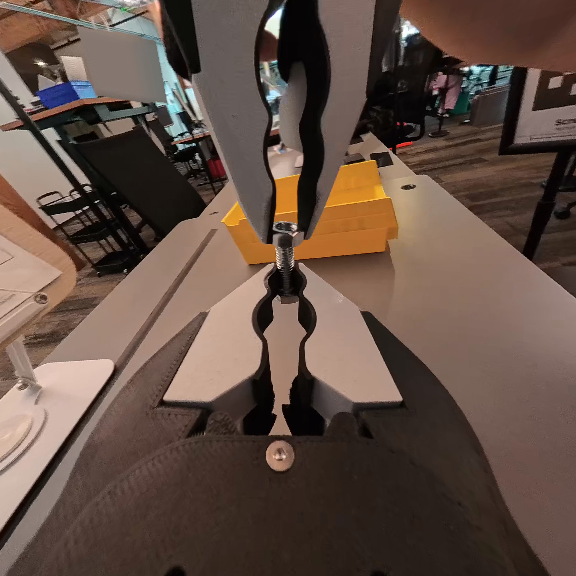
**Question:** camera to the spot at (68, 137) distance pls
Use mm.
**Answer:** Around 1869 mm

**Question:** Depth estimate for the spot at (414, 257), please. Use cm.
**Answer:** Around 39.5 cm

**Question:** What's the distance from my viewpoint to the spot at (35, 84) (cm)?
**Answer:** Around 473.0 cm

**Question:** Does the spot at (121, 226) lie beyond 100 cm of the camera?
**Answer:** Yes

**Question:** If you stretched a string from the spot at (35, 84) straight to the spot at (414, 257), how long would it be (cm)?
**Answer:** Around 778.9 cm

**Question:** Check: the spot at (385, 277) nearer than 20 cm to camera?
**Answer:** No

